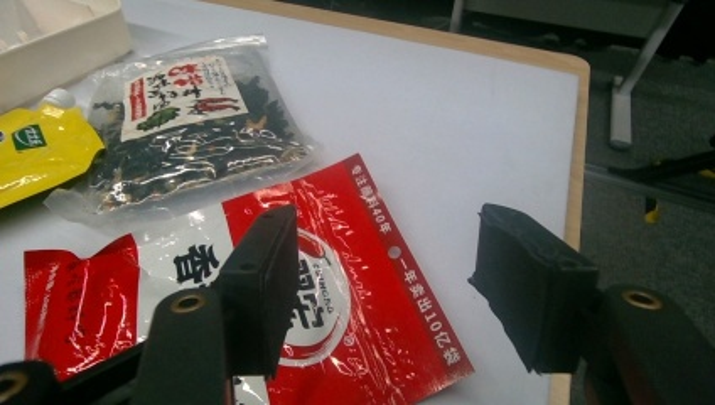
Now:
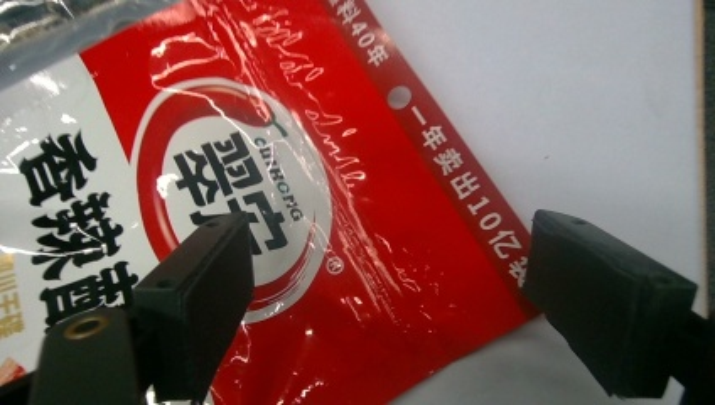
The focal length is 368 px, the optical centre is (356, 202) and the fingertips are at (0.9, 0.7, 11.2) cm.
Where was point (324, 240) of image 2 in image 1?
[344, 326]
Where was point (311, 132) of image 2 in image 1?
[343, 264]
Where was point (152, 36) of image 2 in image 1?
[263, 198]
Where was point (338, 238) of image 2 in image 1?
[351, 326]
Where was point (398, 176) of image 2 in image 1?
[389, 295]
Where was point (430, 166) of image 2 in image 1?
[407, 292]
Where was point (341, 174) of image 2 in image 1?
[357, 290]
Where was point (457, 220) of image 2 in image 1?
[418, 322]
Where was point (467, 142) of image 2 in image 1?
[428, 281]
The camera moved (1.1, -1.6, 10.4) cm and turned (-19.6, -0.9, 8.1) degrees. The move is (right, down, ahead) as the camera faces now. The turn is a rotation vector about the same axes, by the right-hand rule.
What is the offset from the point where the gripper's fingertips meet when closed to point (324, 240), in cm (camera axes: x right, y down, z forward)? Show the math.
Match in image 1: (344, 326)
Lens distortion: small
Corrected for the turn = (344, 326) rotated by (19.6, 0.9, -8.1) degrees = (358, 196)
Parallax in y = 196 - 240 = -44 px
Pixels from centre = 196 - 202 = -6 px
Depth = (focal length × move down - pixels from centre × move ahead) / parallax = (368 × (-1.6) - (-6) × 10.4) / (-44) = (-588.8 - (-62.4)) / (-44) = -526.4 / (-44) = 12.0 cm
Right of the camera = (x - centre x) × depth / focal length = (324 - 356) × 12.0 / 368 = -1.0 cm
Down from the camera = (y - centre y) × depth / focal length = (240 - 202) × 12.0 / 368 = 1.2 cm
From the fingertips = (right, down, depth) - fingertips = (-1.0, 1.2, 12.0) - (0.9, 0.7, 11.2) = (-1.9, 0.5, 0.8) cm
Between the fingers? maybe
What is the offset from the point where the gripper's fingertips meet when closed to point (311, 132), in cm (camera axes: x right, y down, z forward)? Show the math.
Match in image 1: (343, 264)
Lens distortion: small
Corrected for the turn = (343, 264) rotated by (19.6, 0.9, -8.1) degrees = (349, 138)
Parallax in x = 349 - 311 = 38 px
Pixels from centre = 349 - 356 = -7 px
Depth = (focal length × move right - pixels from centre × move ahead) / parallax = (368 × 1.1 - (-7) × 10.4) / 38 = (404.8 - (-72.8)) / 38 = 477.6 / 38 = 12.6 cm
Right of the camera = (x - centre x) × depth / focal length = (311 - 356) × 12.6 / 368 = -1.5 cm
Down from the camera = (y - centre y) × depth / focal length = (132 - 202) × 12.6 / 368 = -2.4 cm
From the fingertips = (right, down, depth) - fingertips = (-1.5, -2.4, 12.6) - (0.9, 0.7, 11.2) = (-2.4, -3.1, 1.4) cm
Between the fingers? no
